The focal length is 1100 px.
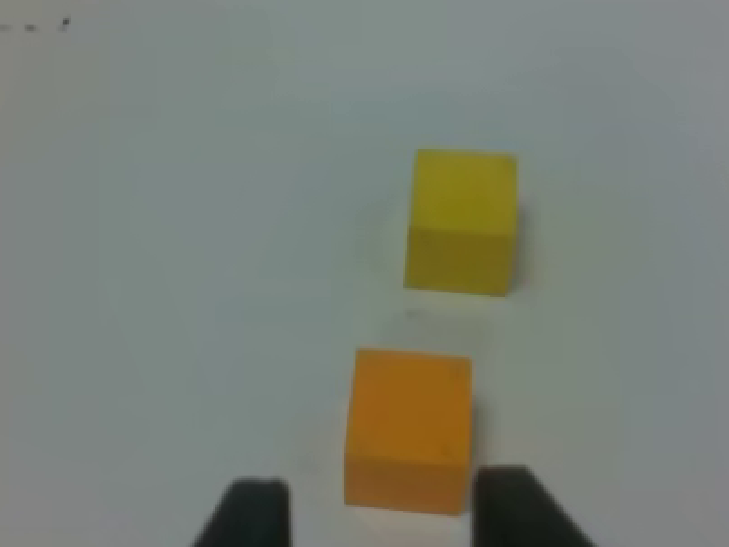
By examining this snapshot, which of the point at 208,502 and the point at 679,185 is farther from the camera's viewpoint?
the point at 679,185

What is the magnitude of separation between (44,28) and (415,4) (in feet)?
0.601

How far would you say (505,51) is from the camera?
0.530 m

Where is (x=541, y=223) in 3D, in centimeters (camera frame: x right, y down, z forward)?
(7.4, -2.1, 46.5)

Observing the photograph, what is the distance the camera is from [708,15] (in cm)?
54.7

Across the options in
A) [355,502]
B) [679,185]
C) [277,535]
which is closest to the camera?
[277,535]

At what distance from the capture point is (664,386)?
0.418 metres

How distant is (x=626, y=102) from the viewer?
1.672 ft

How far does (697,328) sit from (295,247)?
0.162 meters

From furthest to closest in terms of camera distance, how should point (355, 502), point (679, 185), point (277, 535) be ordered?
point (679, 185) > point (355, 502) > point (277, 535)

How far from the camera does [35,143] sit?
19.23 inches

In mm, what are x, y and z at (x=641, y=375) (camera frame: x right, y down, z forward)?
(104, 38, 420)

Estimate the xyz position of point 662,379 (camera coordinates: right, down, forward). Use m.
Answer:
(0.112, 0.040, 0.420)

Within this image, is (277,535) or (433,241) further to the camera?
(433,241)

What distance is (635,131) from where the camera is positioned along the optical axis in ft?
1.635

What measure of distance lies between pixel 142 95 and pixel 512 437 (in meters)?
0.236

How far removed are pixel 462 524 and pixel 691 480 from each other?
8.3 centimetres

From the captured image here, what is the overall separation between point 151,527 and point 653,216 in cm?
24.1

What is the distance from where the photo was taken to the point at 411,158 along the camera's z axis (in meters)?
0.487

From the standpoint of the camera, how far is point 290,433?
1.322 ft

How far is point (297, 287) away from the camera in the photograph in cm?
44.3

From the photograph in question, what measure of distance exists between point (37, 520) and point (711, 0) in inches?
15.73
